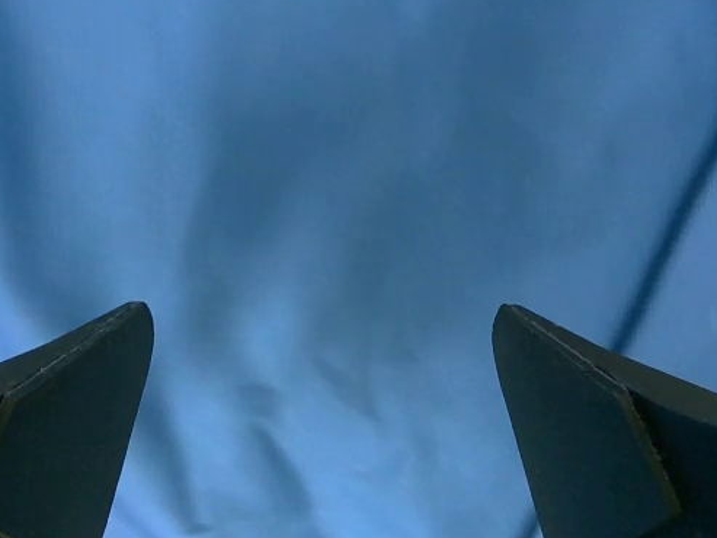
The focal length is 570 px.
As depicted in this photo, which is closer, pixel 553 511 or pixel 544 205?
pixel 553 511

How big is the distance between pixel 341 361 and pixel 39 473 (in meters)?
0.091

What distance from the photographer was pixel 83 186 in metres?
0.147

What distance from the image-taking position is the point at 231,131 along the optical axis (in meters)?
0.144

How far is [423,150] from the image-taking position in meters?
0.150

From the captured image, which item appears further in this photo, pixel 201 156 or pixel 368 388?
pixel 368 388

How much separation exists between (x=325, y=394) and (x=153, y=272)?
0.062 m

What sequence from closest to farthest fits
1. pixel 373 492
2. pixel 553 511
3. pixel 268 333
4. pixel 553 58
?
pixel 553 511, pixel 553 58, pixel 268 333, pixel 373 492

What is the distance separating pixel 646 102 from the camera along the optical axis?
0.494ft

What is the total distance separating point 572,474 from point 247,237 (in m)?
0.095

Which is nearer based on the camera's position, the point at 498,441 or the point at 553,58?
the point at 553,58

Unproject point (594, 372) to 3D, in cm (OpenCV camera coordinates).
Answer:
(3.8, 1.7, 9.7)

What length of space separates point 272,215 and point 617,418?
0.096m

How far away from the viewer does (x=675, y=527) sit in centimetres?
7.5

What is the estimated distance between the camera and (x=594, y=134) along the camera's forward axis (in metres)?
0.153

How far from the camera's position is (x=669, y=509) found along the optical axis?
3.01 inches

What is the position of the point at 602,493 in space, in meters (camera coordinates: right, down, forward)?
(0.038, 0.035, 0.094)

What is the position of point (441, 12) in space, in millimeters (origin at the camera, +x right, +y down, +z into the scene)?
(20, -63, 139)

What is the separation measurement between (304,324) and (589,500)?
8.8 centimetres

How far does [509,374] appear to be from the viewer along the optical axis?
14.0 centimetres

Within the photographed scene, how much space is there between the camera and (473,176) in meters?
0.154

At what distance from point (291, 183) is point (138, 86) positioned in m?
0.046

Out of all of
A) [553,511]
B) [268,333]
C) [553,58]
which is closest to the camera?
[553,511]
